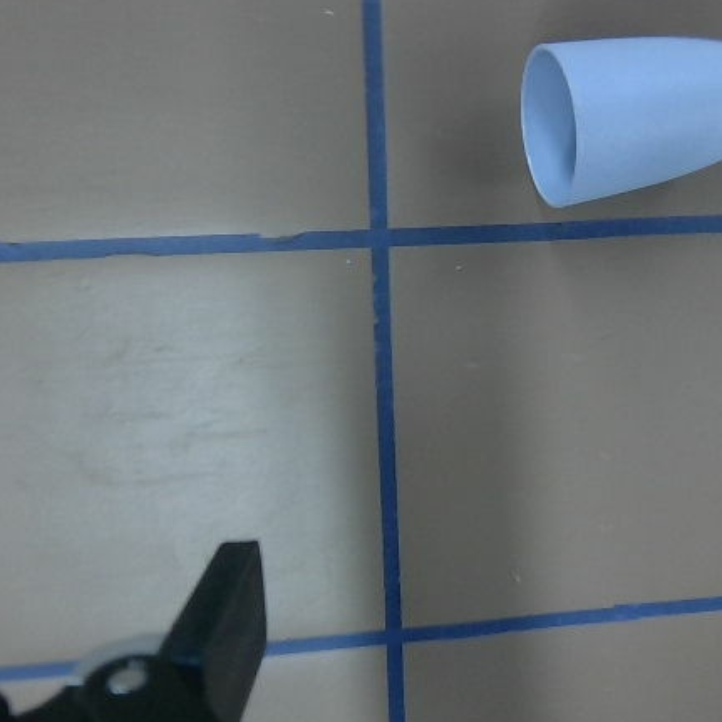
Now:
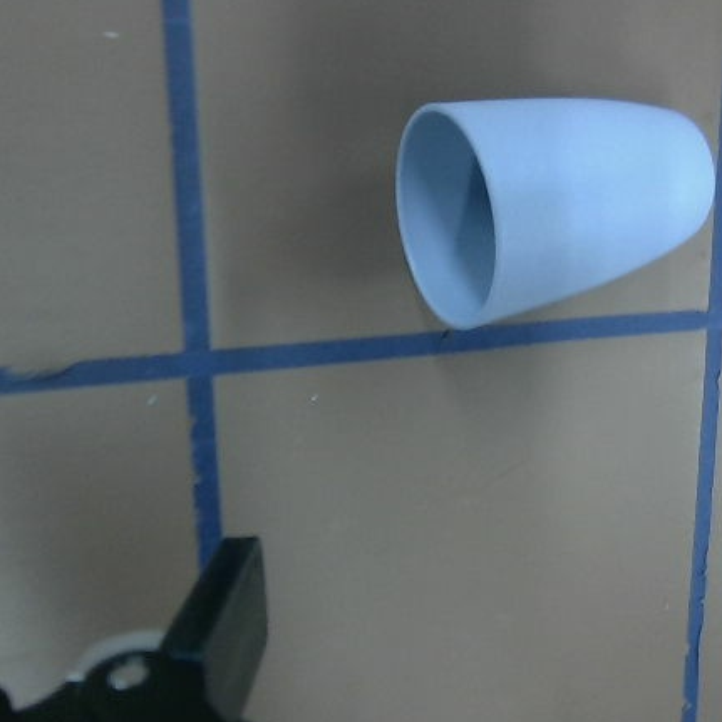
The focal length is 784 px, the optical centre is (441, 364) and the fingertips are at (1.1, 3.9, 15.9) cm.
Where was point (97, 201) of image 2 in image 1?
[316, 124]
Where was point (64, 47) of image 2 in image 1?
[298, 22]
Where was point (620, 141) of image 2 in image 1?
[683, 67]
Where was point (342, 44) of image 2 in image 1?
[485, 3]
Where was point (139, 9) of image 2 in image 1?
out of view
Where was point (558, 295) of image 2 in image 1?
[629, 189]
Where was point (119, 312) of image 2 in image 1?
[329, 199]
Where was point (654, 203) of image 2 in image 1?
[705, 118]
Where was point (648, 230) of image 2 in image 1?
[701, 140]
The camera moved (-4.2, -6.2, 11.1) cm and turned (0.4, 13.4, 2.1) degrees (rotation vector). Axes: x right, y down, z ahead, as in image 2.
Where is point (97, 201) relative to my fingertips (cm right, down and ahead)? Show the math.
In image 1: (316, 124)
Lens distortion: small
With the camera's turn undone = (316, 124) rotated by (-0.4, -13.4, -2.1) degrees = (108, 122)
Parallax in y = 122 - 201 = -79 px
Pixels from centre = 122 - 364 = -242 px
Depth = (focal length × move down - pixels from centre × move ahead) / parallax = (784 × (-6.2) - (-242) × 11.1) / (-79) = (-4860.8 - (-2686.2)) / (-79) = -2174.6 / (-79) = 27.5 cm
Right of the camera = (x - centre x) × depth / focal length = (97 - 441) × 27.5 / 784 = -12.1 cm
Down from the camera = (y - centre y) × depth / focal length = (201 - 364) × 27.5 / 784 = -5.7 cm
From the fingertips = (right, down, depth) - fingertips = (-12.1, -5.7, 27.5) - (1.1, 3.9, 15.9) = (-13.2, -9.6, 11.6) cm
Would closing now pinch that exact spot? no
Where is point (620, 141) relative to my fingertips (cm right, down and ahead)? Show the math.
In image 1: (683, 67)
Lens distortion: small
With the camera's turn undone = (683, 67) rotated by (-0.4, -13.4, -2.1) degrees = (482, 80)
Parallax in x = 482 - 620 = -138 px
Pixels from centre = 482 - 441 = 41 px
Depth = (focal length × move right - pixels from centre × move ahead) / parallax = (784 × (-4.2) - 41 × 11.1) / (-138) = (-3292.8 - 455.1) / (-138) = -3747.9 / (-138) = 27.2 cm
Right of the camera = (x - centre x) × depth / focal length = (620 - 441) × 27.2 / 784 = 6.2 cm
Down from the camera = (y - centre y) × depth / focal length = (141 - 364) × 27.2 / 784 = -7.7 cm
From the fingertips = (right, down, depth) - fingertips = (6.2, -7.7, 27.2) - (1.1, 3.9, 15.9) = (5.1, -11.6, 11.3) cm
Would closing now pinch that exact spot? no
